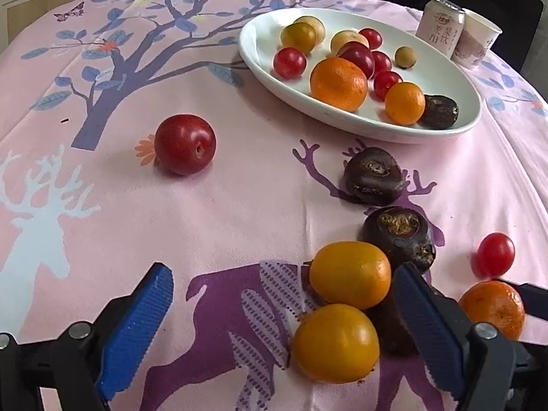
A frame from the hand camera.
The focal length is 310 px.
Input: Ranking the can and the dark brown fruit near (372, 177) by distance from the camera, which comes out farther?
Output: can
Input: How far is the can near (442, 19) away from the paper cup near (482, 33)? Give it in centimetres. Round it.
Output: 7
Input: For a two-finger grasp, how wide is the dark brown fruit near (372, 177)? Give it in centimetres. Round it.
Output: 4
